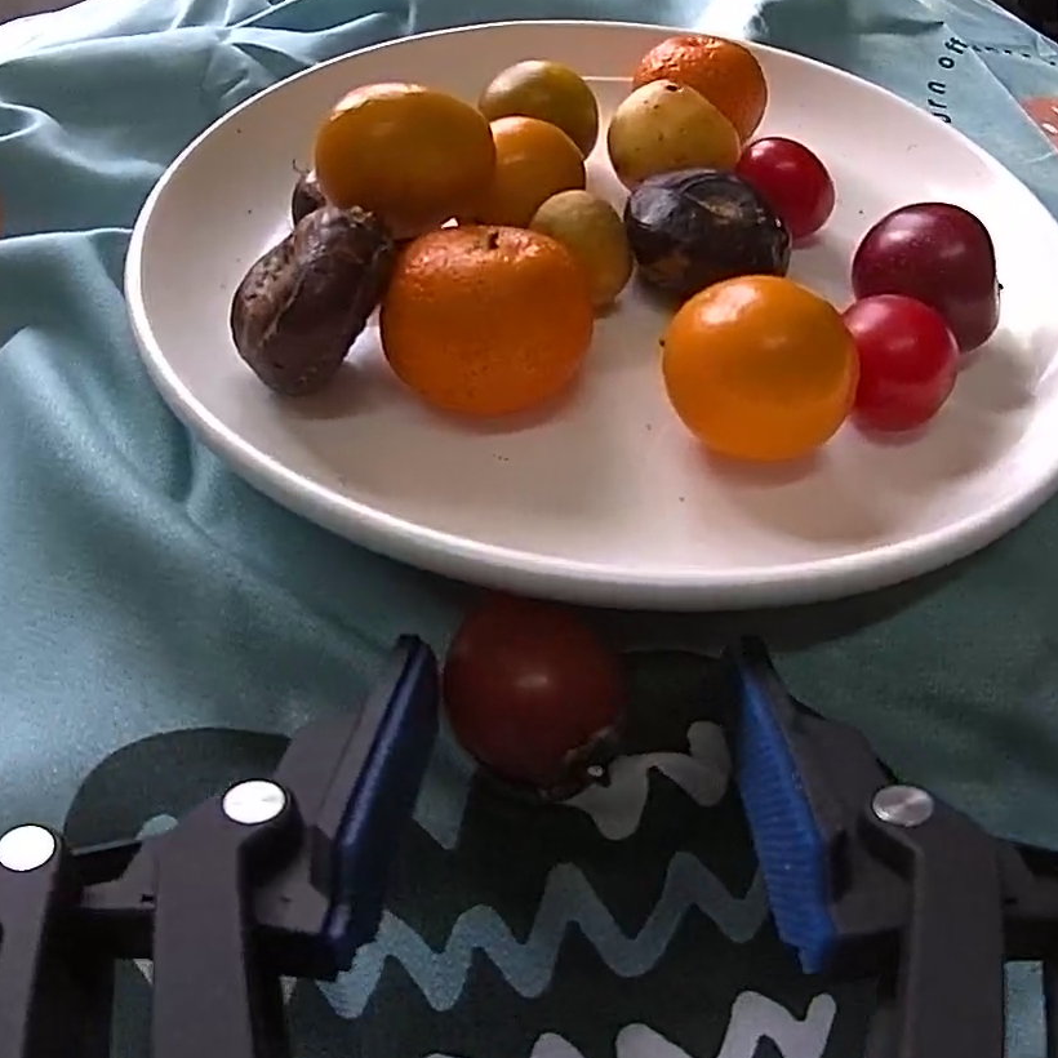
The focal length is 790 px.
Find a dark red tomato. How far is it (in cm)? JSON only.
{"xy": [532, 698], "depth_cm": 11.3}
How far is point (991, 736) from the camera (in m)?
0.12
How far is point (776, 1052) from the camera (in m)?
0.10
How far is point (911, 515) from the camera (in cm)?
15.1
